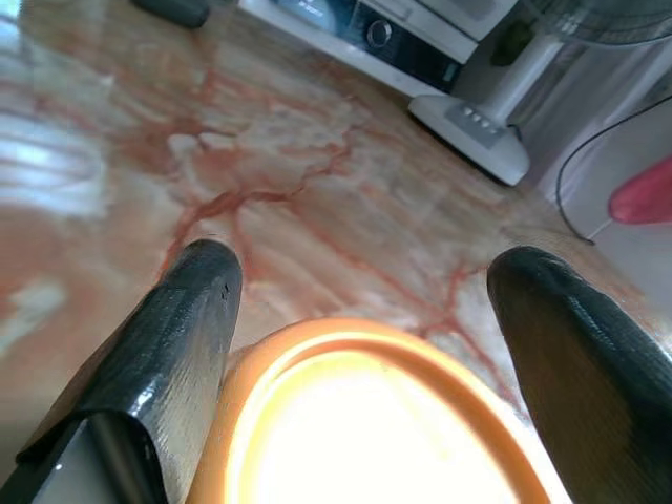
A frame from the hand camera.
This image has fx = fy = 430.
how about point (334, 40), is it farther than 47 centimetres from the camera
yes
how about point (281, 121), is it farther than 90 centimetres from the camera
no
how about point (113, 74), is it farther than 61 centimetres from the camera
no
